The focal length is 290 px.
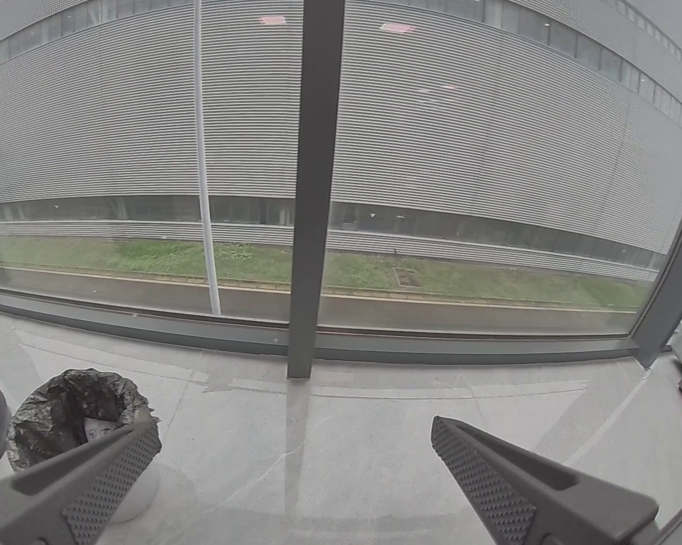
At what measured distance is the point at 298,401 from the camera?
2.267ft

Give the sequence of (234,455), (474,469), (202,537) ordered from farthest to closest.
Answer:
1. (234,455)
2. (202,537)
3. (474,469)

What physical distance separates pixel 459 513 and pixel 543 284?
669 millimetres

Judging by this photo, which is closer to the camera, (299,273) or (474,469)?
(474,469)

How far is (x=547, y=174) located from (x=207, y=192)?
2.714 ft

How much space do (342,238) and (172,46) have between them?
0.574m

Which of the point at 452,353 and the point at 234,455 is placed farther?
the point at 452,353

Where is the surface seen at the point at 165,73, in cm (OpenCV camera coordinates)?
(-35.1, -42.6, 46.6)

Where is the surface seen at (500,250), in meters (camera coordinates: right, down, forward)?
(0.430, -0.057, 0.749)

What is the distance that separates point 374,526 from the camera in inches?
18.02

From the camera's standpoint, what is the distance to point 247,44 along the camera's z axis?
0.460m

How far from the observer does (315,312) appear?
0.656 m

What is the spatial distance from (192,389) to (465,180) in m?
0.837

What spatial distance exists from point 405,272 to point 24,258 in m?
1.267

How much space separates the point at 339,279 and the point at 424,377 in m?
0.385

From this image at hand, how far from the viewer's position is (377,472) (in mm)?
562

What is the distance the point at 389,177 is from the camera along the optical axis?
0.629 m

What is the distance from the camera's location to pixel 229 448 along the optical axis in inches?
21.45

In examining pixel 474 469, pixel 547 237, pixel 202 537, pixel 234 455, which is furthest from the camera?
pixel 547 237

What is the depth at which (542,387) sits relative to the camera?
0.818m

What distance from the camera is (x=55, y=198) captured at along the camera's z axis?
0.562 m

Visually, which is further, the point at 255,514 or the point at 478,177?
the point at 478,177

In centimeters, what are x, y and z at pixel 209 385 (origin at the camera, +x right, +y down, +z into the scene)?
(-33.3, 29.6, 67.4)
